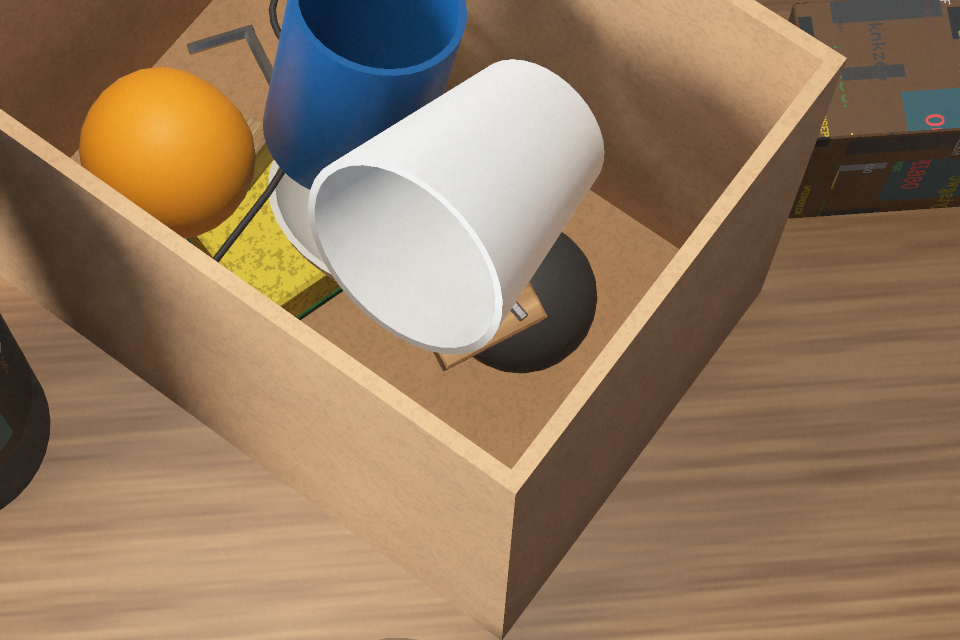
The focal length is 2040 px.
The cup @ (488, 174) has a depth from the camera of 70.2cm.
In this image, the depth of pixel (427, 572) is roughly 85.2cm.
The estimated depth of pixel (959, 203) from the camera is 94.0cm.
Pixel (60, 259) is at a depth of 81.7cm.
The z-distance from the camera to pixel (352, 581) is 87.7cm.
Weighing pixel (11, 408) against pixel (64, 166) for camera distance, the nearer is pixel (64, 166).
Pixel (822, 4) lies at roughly 88.7cm from the camera.
